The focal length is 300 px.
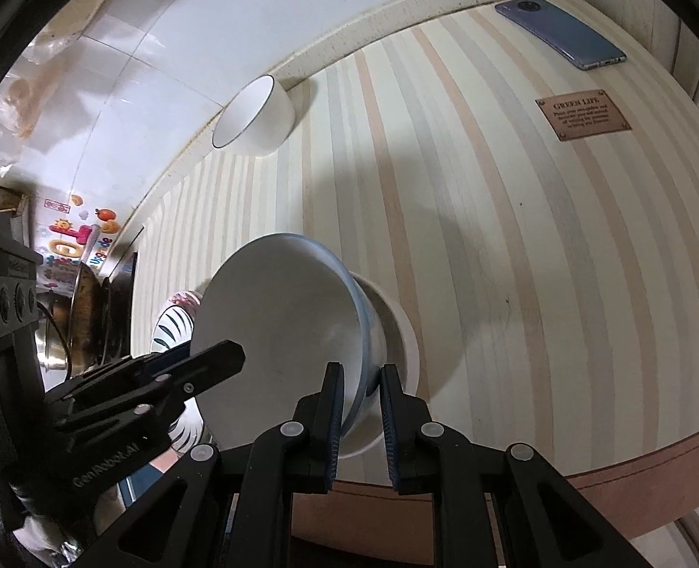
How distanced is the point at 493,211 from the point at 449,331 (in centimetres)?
9.0

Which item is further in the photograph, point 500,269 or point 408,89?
point 408,89

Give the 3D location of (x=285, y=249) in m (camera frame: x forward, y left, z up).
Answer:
(0.156, 0.034, 0.018)

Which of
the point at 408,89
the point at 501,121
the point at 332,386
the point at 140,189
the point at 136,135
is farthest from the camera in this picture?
the point at 140,189

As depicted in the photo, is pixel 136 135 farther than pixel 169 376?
Yes

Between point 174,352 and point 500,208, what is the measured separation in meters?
0.241

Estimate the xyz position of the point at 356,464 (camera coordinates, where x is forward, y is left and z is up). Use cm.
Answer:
(20.5, -0.5, -14.5)

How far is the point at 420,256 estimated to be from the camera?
21.2cm

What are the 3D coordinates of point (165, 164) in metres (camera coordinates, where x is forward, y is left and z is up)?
(0.459, 0.358, 0.235)

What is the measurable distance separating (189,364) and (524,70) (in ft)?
1.122

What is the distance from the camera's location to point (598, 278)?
0.139 metres

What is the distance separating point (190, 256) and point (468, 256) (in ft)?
1.281

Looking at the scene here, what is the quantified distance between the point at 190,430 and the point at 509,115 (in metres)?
0.459

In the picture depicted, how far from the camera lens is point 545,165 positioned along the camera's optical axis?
0.167 meters

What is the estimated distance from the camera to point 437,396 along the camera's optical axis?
18.5cm

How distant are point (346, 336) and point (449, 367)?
2.87 inches

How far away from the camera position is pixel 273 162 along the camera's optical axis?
13.15 inches

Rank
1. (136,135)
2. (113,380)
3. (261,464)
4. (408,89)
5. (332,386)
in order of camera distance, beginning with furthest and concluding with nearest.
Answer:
(136,135) > (408,89) > (113,380) > (332,386) > (261,464)

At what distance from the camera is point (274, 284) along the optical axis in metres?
0.178

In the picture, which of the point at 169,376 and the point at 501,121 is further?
the point at 501,121

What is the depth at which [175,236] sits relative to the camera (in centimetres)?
45.9

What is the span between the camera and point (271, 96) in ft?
0.899

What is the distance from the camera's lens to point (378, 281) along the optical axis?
22.6cm
